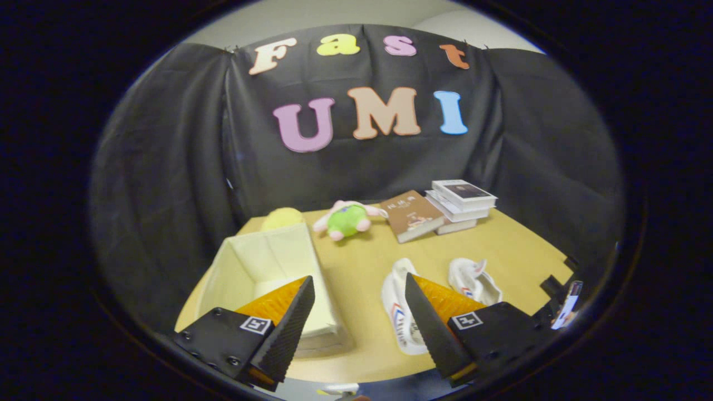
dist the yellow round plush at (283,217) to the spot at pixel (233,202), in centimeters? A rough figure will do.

62

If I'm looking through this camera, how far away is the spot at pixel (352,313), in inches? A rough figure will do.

11

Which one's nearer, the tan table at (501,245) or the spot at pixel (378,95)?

tan table at (501,245)

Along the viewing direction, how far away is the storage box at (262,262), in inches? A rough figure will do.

14

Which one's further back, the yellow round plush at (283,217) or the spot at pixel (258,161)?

spot at pixel (258,161)

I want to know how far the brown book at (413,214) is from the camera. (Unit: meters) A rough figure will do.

0.59

